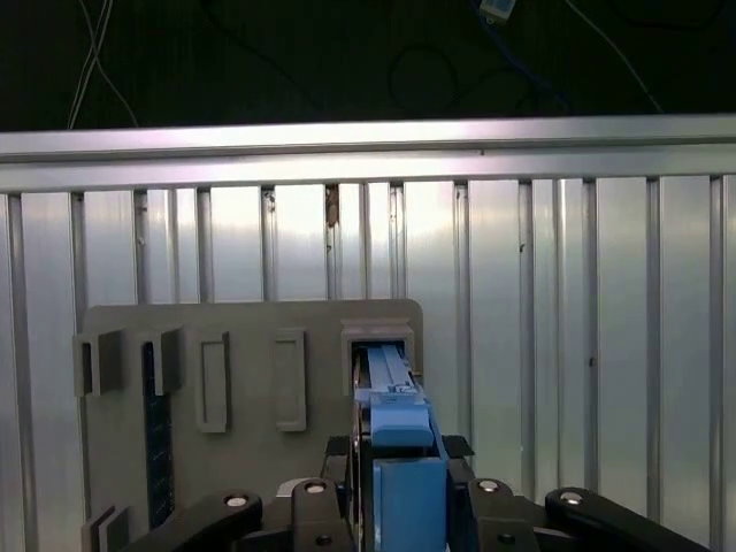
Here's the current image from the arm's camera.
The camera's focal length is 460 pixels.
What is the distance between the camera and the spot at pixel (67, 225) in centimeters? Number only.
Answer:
28.4
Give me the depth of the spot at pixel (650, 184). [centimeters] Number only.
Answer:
28.4
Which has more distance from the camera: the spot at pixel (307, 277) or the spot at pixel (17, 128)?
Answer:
spot at pixel (17, 128)
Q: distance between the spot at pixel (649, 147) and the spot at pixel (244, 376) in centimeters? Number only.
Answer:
28.6
